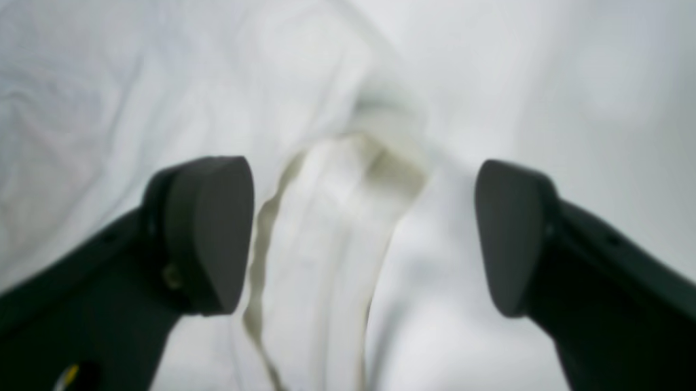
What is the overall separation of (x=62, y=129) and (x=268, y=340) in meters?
0.261

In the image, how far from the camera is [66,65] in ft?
1.100

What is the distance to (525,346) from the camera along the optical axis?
0.167 metres

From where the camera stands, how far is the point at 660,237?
0.152m

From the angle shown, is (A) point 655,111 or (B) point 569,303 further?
(A) point 655,111

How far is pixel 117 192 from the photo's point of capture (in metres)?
0.298

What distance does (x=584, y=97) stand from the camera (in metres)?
0.171

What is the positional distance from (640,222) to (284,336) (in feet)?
0.615

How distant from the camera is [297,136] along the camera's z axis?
231mm

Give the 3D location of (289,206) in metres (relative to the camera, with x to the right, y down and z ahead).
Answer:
(-0.035, 0.006, 0.224)

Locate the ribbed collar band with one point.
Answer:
(334,231)

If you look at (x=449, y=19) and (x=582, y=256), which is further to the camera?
(x=449, y=19)

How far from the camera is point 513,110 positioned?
183 millimetres

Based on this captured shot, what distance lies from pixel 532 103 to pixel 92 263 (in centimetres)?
18.6

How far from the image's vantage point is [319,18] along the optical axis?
236 millimetres

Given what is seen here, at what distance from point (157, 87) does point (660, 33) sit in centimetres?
31.1

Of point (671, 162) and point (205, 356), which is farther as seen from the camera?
point (205, 356)

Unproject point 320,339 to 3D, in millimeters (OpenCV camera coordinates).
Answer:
(-15, 80, 206)
